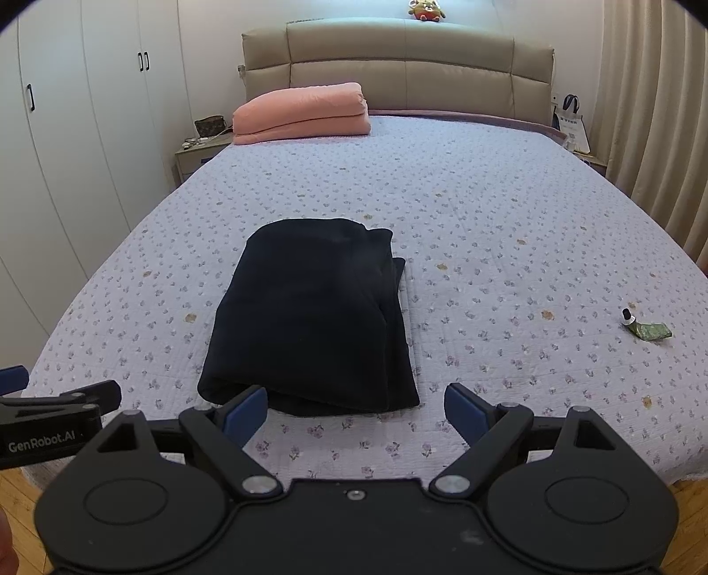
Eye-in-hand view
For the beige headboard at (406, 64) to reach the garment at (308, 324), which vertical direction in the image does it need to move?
down
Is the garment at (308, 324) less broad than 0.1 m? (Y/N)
N
